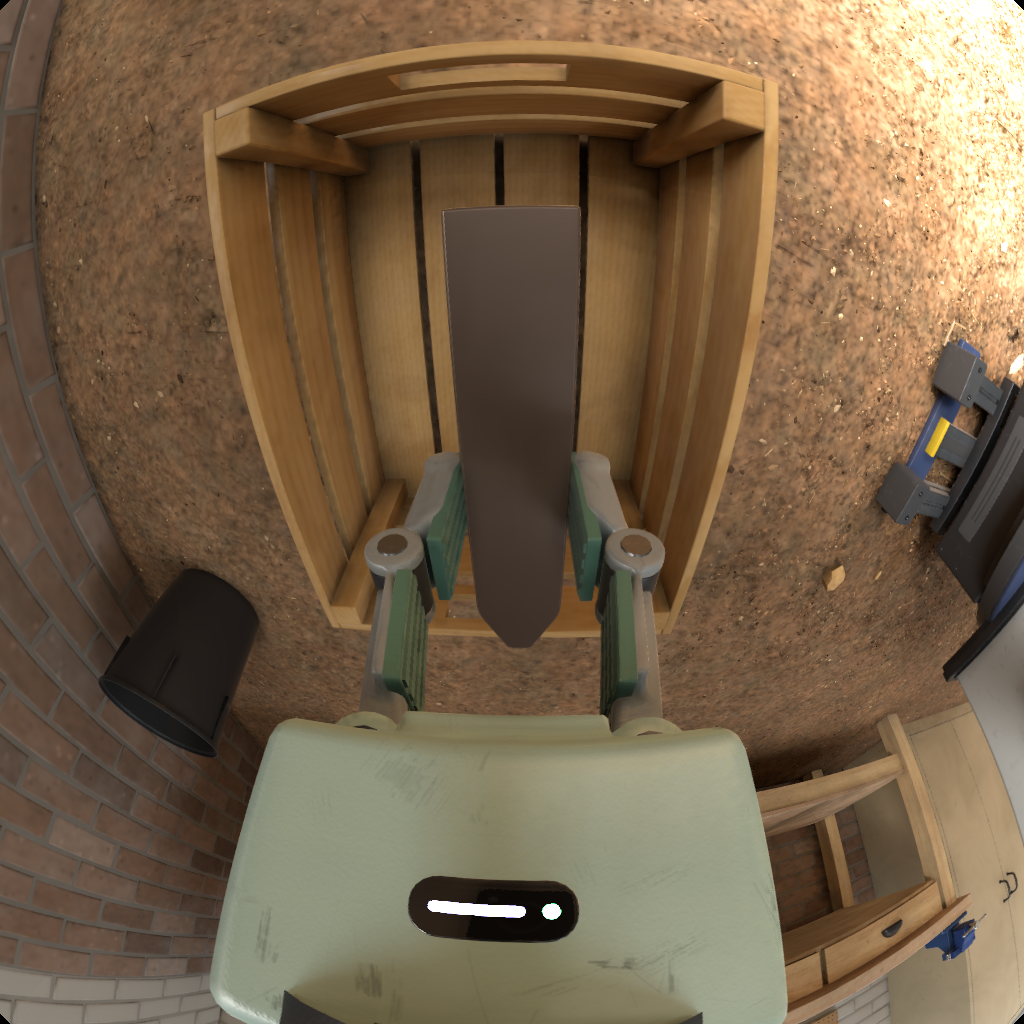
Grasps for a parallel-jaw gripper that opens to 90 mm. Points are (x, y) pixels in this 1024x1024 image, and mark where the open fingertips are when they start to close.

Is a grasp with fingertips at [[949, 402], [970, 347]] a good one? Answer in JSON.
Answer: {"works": true}

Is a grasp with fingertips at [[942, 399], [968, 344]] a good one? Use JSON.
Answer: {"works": true}

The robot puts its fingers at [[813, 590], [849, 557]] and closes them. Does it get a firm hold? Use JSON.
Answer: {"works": true}

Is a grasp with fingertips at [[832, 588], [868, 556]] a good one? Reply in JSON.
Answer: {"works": false, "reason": "misses"}

